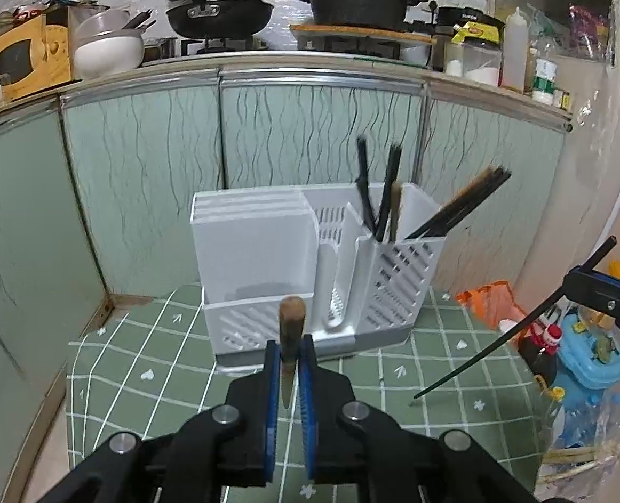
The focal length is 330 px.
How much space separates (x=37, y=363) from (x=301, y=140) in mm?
857

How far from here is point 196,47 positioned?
84.0 centimetres

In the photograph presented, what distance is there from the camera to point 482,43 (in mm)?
605

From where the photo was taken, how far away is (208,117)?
0.670 meters

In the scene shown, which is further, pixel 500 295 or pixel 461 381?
pixel 500 295

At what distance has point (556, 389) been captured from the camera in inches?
21.86

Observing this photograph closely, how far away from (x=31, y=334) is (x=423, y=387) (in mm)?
845

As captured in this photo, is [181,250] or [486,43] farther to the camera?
[181,250]

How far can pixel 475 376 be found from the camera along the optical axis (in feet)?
1.163

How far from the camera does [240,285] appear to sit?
308 mm

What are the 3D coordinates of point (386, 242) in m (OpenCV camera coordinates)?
(0.069, -0.009, 0.291)

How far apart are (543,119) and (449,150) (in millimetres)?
304

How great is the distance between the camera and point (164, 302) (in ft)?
1.409

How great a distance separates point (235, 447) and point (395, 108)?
72.7cm

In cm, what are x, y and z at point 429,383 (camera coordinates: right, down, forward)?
(14.4, 15.3, 34.9)

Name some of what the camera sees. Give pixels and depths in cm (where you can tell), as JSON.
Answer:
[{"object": "brown wooden chopstick", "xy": [290, 321]}, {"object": "green checked table", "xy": [156, 397], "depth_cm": 30.4}, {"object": "white slotted utensil holder", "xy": [286, 280], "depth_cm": 30.8}]

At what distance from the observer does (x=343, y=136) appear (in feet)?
2.294

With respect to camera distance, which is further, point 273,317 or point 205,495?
point 273,317
